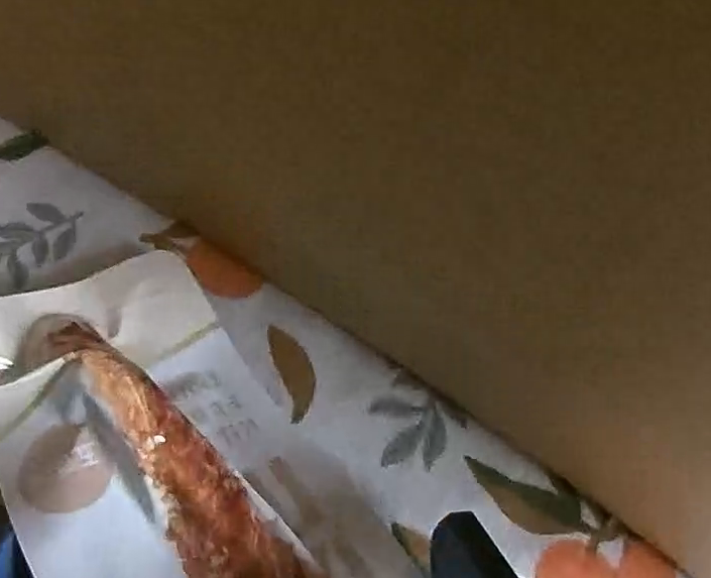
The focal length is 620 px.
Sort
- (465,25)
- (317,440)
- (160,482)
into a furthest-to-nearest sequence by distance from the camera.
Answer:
(317,440) → (160,482) → (465,25)

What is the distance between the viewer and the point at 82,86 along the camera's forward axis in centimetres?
13.8

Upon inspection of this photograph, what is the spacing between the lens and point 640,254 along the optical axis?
0.292ft

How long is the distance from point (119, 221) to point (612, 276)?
0.121m

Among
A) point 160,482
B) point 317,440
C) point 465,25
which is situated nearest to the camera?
point 465,25

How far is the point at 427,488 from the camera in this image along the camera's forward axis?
13.1 centimetres

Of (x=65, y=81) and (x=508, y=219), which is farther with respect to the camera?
(x=65, y=81)

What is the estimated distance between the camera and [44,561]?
0.089 meters

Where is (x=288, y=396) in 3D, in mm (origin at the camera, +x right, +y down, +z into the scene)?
(-15, 24, 137)

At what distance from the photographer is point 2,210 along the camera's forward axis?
150mm

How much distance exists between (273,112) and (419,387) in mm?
72

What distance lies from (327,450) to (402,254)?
0.045 m

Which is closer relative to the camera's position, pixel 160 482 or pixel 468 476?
pixel 160 482

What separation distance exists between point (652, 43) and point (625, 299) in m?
0.043

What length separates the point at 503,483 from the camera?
136mm

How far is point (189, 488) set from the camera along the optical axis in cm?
10.2

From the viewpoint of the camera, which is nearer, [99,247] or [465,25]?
[465,25]

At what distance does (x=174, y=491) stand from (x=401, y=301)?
0.060 metres

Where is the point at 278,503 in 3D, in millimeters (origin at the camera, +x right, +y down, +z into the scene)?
(-15, 44, 121)

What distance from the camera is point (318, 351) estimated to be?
14.5 cm

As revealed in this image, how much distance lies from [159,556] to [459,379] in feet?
0.244

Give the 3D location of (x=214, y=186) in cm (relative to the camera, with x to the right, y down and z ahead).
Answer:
(-3.2, -2.4, 13.8)

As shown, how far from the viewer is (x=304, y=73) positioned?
10.2 centimetres
